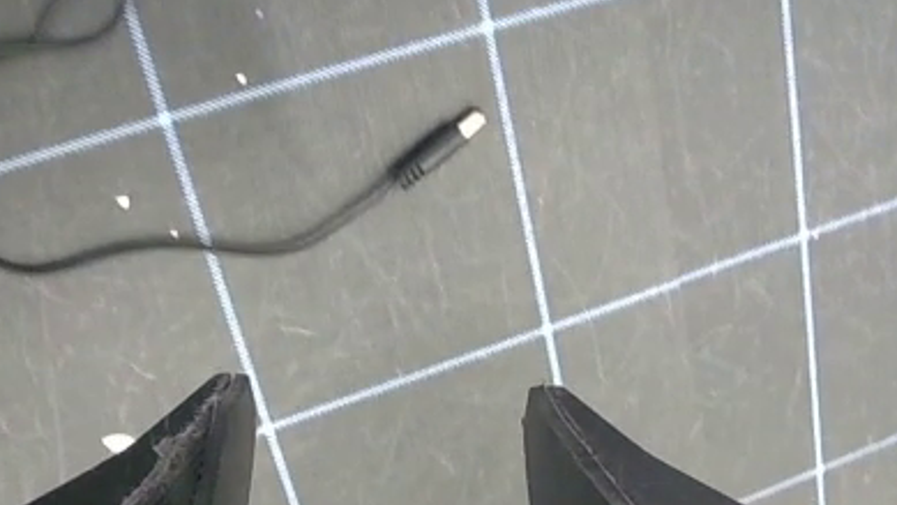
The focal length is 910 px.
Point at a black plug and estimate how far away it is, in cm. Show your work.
Position in the image: (430, 155)
Endpoints: (397, 181), (478, 112)
Span in pixels = √((478 - 397)² + (181 - 112)²) = 106 px
True span ≈ 3.4 cm
Depth = focal length · true span / span in pixels = 910 · 3.4 / 106 = 29.2 cm
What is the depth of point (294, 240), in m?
0.290
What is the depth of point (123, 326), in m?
0.283
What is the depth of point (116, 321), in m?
0.282
